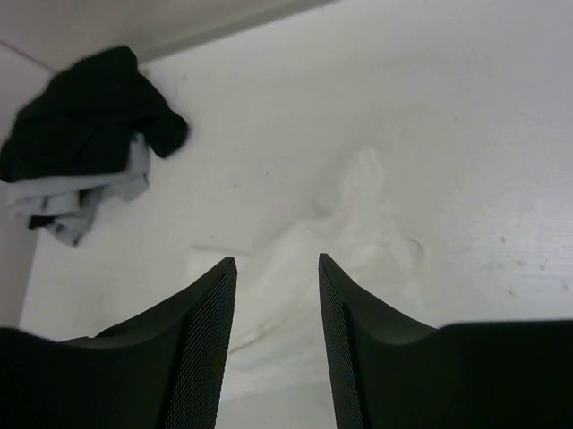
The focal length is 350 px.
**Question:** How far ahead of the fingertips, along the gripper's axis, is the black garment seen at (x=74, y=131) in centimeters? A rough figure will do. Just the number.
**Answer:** 31

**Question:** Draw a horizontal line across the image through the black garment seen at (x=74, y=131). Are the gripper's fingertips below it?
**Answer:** yes

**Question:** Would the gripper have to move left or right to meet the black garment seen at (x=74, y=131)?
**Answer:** left

